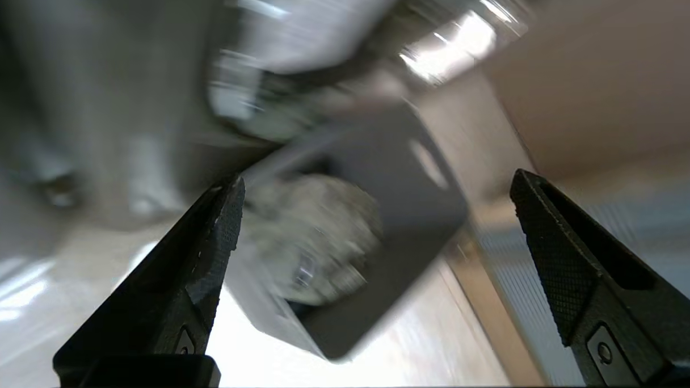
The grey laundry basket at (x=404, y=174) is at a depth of 70.5 centimetres.
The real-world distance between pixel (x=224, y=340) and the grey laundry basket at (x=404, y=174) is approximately 44.8 centimetres.
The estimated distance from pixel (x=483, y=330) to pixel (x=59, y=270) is 96.7 centimetres.
